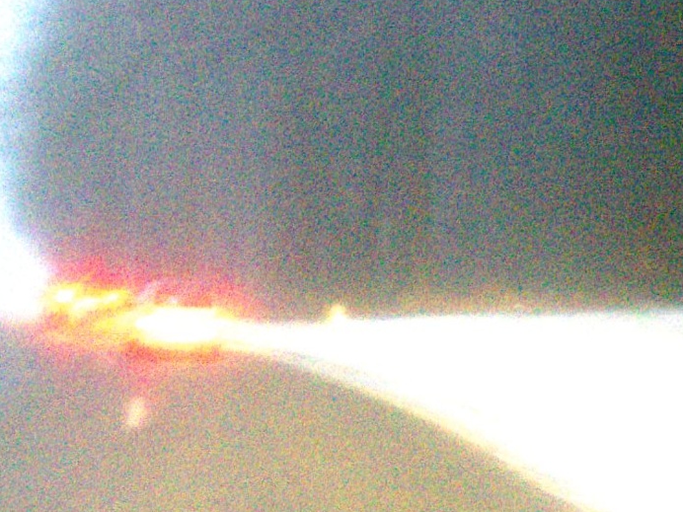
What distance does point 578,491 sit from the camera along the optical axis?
1105 cm

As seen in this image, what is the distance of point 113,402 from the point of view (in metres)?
18.5

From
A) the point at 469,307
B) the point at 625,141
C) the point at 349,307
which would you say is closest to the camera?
the point at 625,141

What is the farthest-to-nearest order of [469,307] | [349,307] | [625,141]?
1. [469,307]
2. [349,307]
3. [625,141]

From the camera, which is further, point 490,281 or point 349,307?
point 490,281

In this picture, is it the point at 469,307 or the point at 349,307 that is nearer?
the point at 349,307

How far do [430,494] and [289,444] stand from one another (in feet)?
12.0

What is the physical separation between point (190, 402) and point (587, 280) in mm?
13279

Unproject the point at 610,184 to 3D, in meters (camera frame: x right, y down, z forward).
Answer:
(4.71, -1.18, 27.77)

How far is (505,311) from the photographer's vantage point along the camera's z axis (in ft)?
103

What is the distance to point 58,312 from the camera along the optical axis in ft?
149

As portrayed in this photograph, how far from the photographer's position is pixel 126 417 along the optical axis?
665 inches

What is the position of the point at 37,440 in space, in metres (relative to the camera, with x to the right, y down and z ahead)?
(-2.71, 1.57, 14.31)

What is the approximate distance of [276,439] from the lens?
47.8 feet

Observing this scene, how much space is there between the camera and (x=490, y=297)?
34033 mm

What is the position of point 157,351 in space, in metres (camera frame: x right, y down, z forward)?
(-3.37, 1.68, 29.36)

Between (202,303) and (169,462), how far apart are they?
1692 centimetres

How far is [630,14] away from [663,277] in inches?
164

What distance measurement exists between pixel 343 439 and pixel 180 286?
15.3 meters

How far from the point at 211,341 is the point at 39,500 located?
62.6 feet

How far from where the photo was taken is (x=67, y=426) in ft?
49.0

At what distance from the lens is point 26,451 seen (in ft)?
43.4
